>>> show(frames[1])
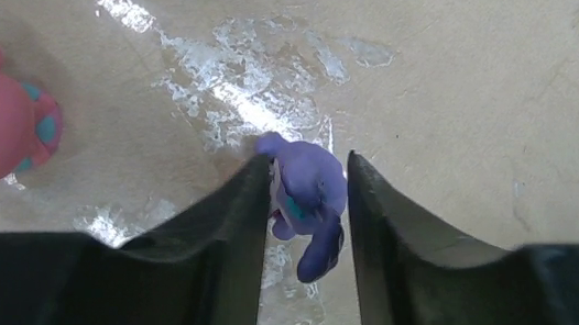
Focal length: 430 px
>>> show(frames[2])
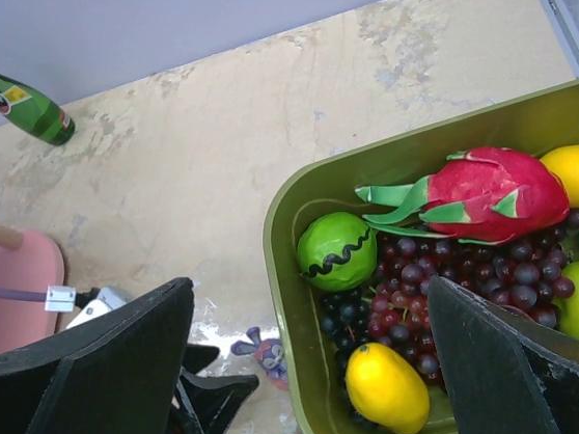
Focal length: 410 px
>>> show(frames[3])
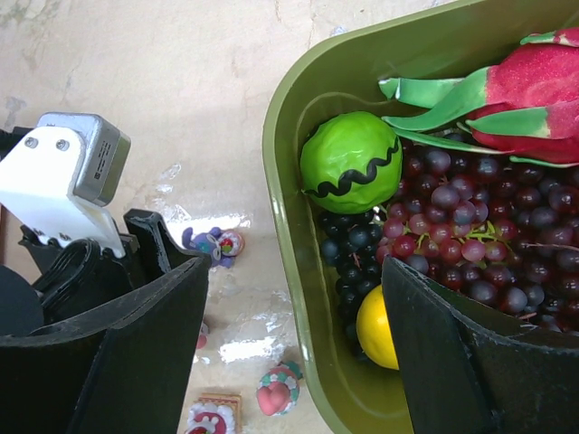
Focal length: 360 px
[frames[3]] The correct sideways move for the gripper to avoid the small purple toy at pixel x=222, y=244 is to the right.
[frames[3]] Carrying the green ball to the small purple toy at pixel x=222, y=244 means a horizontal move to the left in the frame.
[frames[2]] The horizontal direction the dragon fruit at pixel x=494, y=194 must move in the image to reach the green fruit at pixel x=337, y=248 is left.
